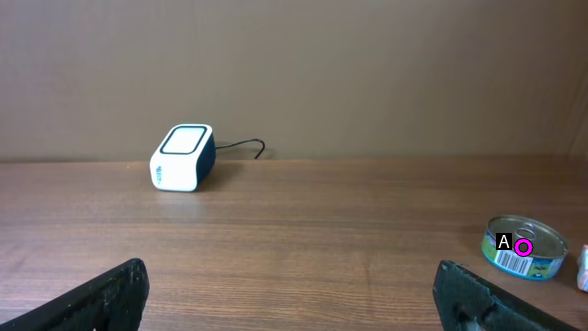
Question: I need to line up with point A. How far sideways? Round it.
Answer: 26 centimeters to the right.

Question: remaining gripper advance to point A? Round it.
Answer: About 19 centimeters.

